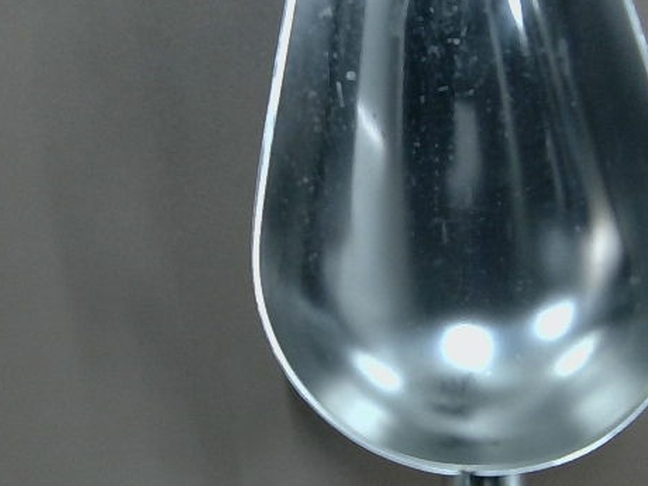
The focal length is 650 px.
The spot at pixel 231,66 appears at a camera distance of 188 mm.
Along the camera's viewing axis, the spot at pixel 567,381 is 160 mm out.
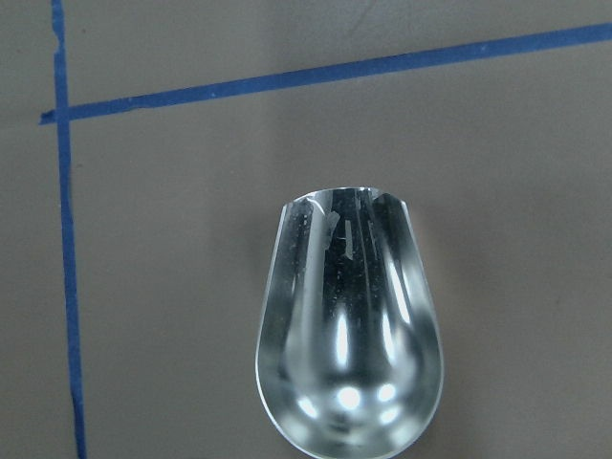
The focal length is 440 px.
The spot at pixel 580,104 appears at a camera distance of 253 mm.
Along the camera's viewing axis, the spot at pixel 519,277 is 257 mm out.
